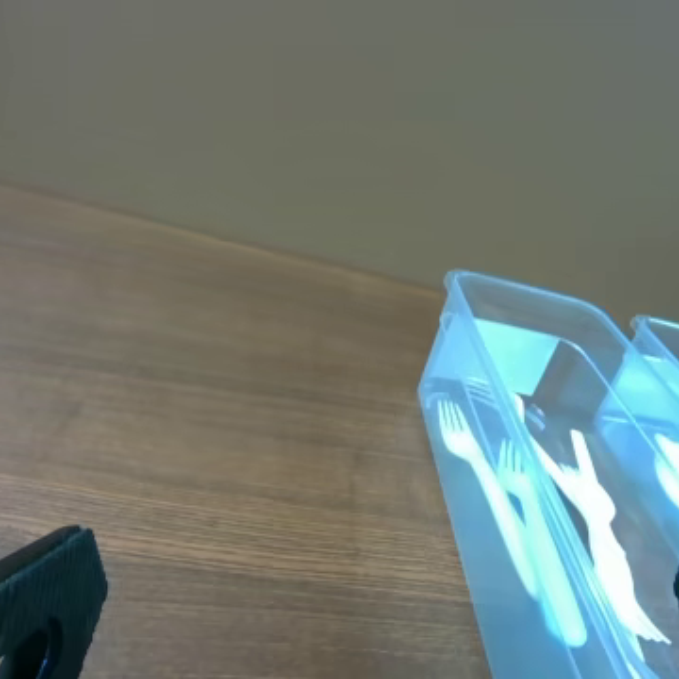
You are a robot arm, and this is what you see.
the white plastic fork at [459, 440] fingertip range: 28.8 centimeters
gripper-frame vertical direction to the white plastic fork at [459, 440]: down
